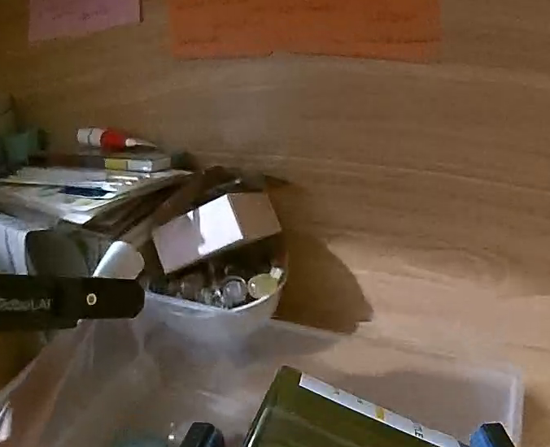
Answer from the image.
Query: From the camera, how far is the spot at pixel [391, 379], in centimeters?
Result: 26 cm, roughly.
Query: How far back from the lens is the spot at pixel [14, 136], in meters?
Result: Around 0.46 m.
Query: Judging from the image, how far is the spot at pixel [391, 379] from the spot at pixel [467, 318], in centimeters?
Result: Somewhere around 14 cm.
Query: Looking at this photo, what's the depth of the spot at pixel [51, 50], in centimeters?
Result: Depth: 44 cm.
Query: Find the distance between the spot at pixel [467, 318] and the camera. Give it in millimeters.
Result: 368 mm from the camera.
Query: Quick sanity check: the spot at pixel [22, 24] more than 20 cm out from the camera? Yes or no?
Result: Yes
